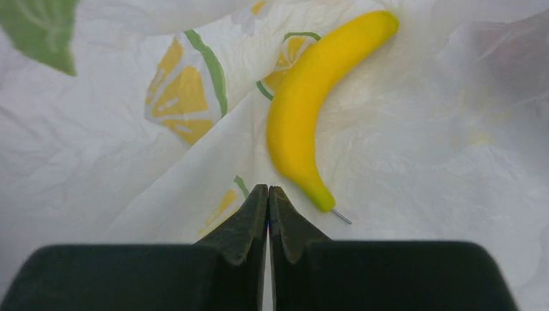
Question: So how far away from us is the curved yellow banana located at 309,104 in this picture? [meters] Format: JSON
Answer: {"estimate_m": 0.225}

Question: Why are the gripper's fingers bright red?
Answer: They aren't red; they're black.

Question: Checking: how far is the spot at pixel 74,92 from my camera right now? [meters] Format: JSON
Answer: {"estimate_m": 0.249}

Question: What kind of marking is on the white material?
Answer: Printed yellow and green shapes

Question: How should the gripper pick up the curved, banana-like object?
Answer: Close gently around its middle so it isn't squashed or dropped.

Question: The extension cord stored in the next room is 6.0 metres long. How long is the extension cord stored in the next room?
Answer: The extension cord is 6.0 metres long.

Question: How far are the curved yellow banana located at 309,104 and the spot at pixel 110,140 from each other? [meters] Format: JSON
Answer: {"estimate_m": 0.155}

